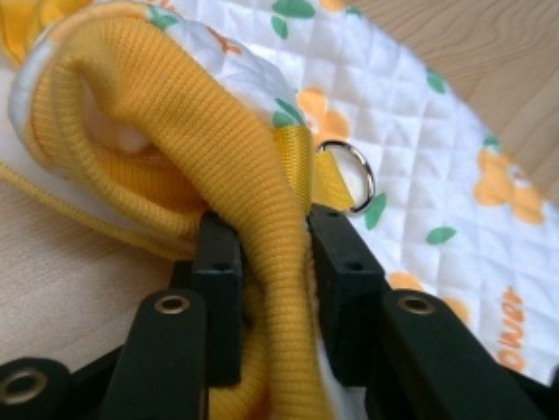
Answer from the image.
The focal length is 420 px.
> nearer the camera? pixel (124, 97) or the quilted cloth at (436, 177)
Pixel (124, 97) is nearer.
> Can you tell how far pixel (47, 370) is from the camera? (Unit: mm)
It's 57 mm away.
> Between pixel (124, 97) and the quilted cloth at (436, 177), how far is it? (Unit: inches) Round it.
I get 4 in.
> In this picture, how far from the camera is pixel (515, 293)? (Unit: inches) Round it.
Close to 5 in.
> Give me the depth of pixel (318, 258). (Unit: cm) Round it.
Roughly 9 cm from the viewpoint.
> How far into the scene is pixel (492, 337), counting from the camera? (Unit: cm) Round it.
The depth is 12 cm.
